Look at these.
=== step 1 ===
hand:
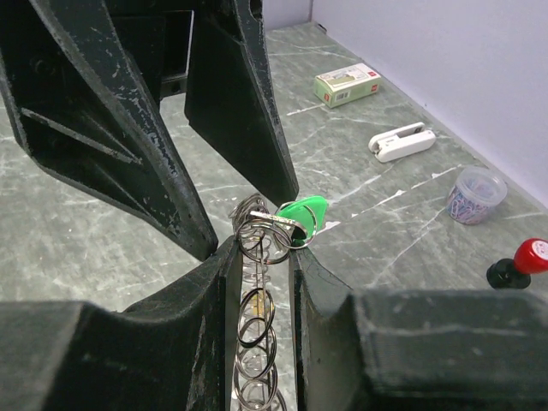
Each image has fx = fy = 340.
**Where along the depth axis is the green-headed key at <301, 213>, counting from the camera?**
About 0.131 metres from the camera.

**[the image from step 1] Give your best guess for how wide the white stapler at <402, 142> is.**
0.044 metres, roughly.

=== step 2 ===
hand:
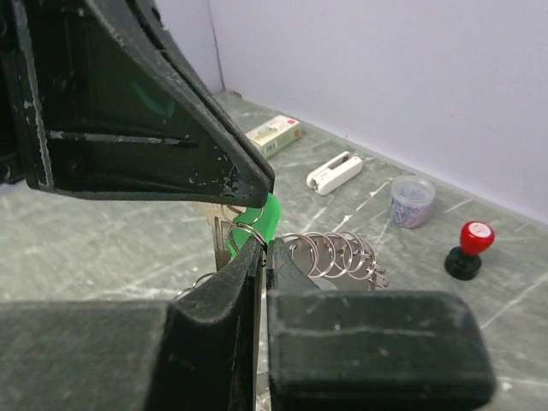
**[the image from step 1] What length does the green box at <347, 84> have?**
Around 0.118 metres, longest side.

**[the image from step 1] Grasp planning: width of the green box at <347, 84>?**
About 0.063 metres.

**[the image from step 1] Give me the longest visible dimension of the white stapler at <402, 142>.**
Roughly 0.103 metres at its longest.

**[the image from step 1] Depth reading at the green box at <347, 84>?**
The depth is 0.582 metres.

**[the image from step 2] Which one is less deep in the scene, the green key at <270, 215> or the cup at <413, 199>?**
Closer: the green key

